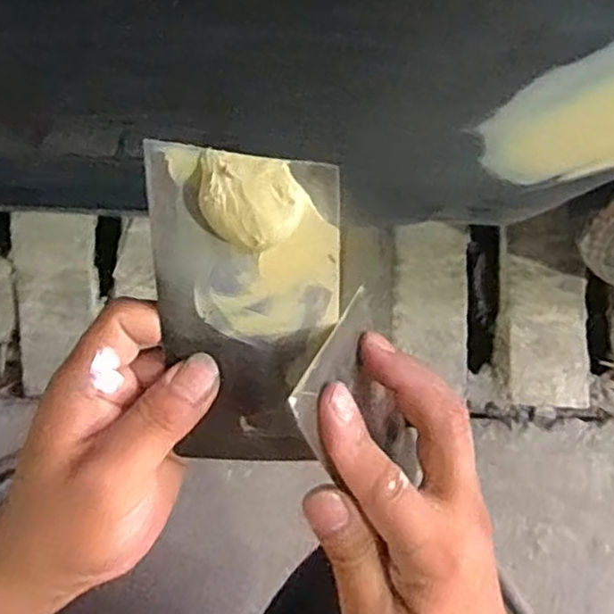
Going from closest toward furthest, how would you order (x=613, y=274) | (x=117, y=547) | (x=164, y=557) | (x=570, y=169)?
(x=117, y=547)
(x=570, y=169)
(x=613, y=274)
(x=164, y=557)

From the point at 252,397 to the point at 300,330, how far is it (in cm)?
3.7

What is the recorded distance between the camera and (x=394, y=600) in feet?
0.927

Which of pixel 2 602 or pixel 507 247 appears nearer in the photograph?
pixel 2 602

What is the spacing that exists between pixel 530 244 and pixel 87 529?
2.593 feet

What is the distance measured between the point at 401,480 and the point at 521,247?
2.381 ft

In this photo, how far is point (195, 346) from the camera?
286mm

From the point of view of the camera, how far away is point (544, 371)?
893mm

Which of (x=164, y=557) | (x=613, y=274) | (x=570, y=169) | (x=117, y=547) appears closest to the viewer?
(x=117, y=547)

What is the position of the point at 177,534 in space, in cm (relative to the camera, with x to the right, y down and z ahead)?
(-14.9, 25.9, 81.7)

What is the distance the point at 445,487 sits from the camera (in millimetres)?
289

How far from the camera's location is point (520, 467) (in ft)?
2.740

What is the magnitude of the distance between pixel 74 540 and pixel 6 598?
0.135ft

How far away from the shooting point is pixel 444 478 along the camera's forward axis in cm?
28.9

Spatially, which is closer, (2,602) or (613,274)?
(2,602)

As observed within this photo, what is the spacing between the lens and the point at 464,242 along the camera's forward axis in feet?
3.075

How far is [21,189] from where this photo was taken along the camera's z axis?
82.4cm

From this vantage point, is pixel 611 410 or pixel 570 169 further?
pixel 611 410

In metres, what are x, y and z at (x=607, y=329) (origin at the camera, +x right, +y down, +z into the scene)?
(0.409, 0.029, 0.939)

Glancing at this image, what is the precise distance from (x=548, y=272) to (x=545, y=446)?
23.0cm

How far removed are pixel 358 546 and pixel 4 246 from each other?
82.1 cm

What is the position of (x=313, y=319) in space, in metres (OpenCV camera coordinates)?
(0.003, 0.004, 0.281)

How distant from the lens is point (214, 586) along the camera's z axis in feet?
2.655
